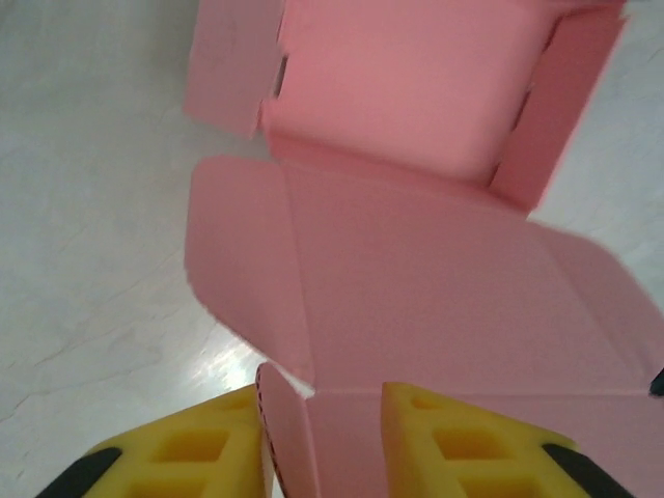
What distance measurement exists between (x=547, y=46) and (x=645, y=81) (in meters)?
0.103

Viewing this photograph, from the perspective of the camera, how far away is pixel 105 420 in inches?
8.43

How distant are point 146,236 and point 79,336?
0.060 metres

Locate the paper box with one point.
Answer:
(415, 270)

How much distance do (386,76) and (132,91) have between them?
123 mm

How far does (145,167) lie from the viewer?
191 millimetres

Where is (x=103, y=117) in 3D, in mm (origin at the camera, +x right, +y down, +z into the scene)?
(-99, -59, 180)

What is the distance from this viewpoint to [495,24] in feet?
0.740

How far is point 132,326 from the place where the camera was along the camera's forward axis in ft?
0.679

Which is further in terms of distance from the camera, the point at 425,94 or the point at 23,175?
the point at 425,94

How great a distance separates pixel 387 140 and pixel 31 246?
0.598ft

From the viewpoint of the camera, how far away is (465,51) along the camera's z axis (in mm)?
221

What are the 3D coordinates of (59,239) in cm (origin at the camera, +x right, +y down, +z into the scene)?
(-12.3, -0.5, 18.6)

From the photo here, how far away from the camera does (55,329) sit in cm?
19.5

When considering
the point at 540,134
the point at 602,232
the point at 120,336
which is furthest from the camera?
the point at 602,232

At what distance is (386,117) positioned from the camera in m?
0.218

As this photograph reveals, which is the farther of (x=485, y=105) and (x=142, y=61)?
(x=485, y=105)

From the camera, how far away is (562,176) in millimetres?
277
